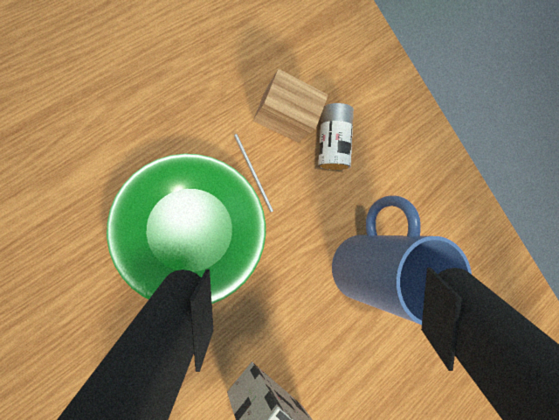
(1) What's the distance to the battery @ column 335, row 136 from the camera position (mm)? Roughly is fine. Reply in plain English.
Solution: I'd say 346 mm.
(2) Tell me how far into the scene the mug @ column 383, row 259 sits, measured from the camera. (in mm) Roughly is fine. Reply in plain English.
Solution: Its depth is about 284 mm.
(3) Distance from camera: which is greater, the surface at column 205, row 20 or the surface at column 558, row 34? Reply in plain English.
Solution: Probably the surface at column 558, row 34.
